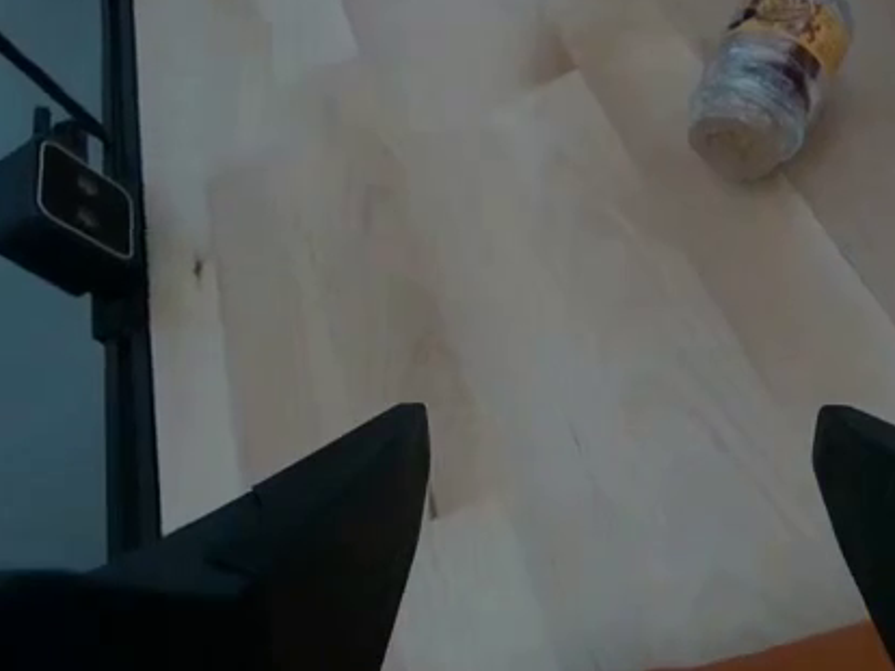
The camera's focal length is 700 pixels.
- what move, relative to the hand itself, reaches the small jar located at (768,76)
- 57 millimetres right, then 48 millimetres up, then 137 millimetres forward
